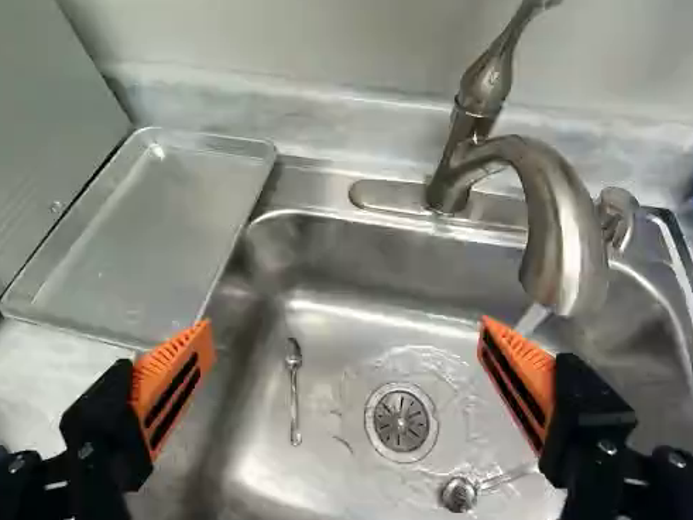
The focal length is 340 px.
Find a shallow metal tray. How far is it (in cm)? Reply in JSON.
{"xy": [140, 242], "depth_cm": 44.4}
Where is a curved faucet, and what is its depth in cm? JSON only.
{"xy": [556, 215], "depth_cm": 21.0}
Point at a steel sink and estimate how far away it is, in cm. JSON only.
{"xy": [330, 506], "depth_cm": 46.6}
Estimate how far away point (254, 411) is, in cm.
51.9
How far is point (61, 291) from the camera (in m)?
0.404
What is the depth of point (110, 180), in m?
0.483
